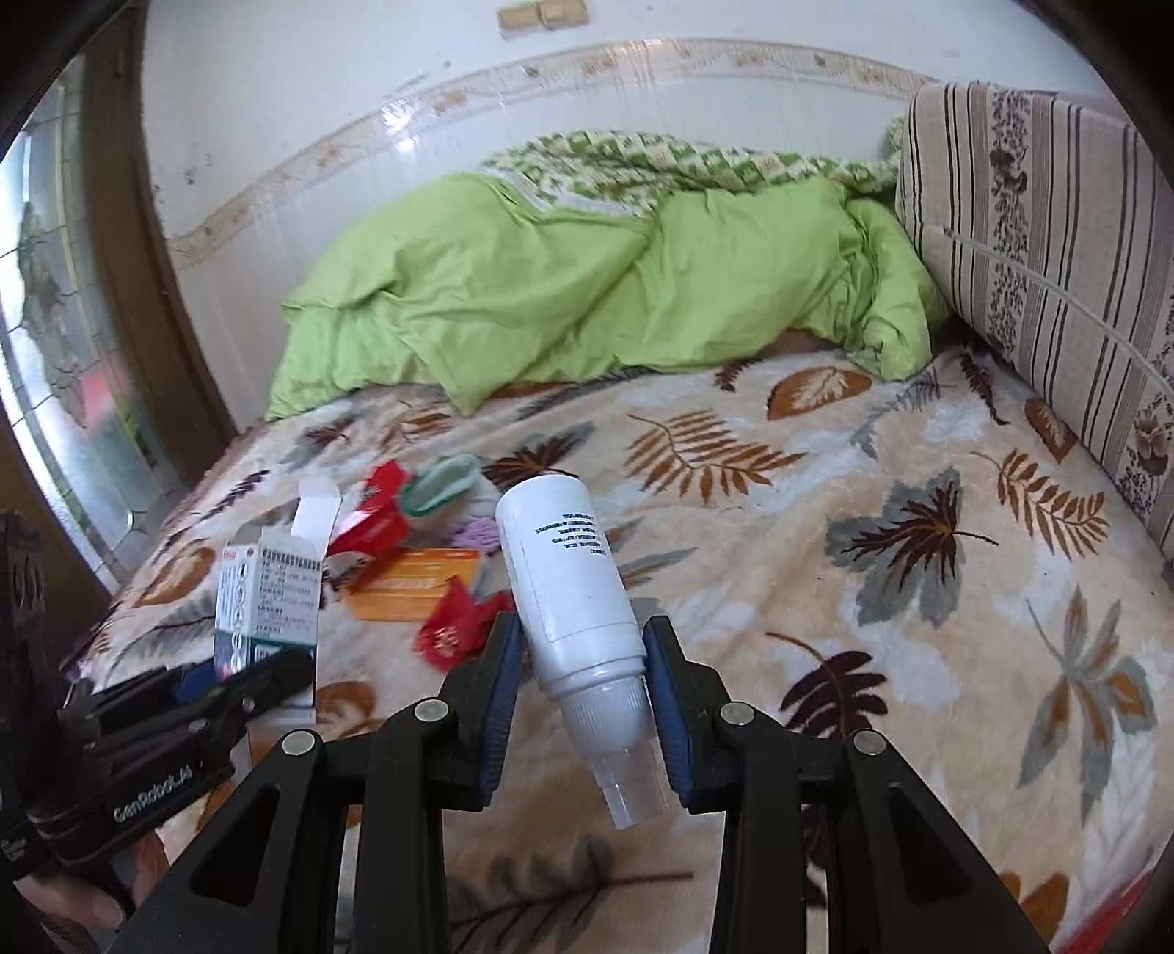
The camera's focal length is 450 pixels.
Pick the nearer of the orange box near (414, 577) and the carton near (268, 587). the carton
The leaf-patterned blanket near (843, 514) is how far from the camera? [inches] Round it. 11 in
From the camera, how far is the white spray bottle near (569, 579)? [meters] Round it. 0.12 m
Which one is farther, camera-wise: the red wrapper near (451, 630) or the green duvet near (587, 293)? the green duvet
